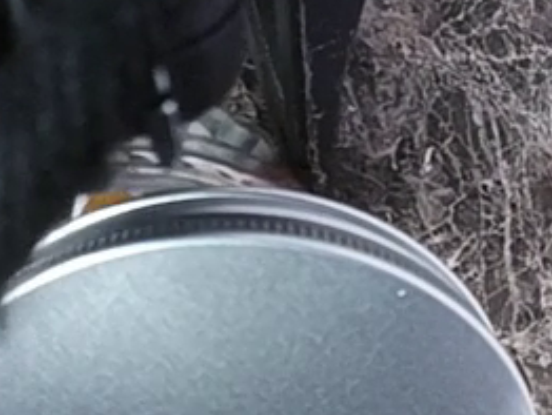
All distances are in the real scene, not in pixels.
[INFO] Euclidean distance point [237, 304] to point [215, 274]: 4 millimetres
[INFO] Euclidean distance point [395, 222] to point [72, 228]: 129 millimetres
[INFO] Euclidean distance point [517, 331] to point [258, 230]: 162 millimetres
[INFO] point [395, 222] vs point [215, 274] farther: point [395, 222]
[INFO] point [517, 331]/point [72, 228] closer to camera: point [72, 228]
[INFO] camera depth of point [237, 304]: 76 millimetres
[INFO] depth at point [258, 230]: 76 millimetres
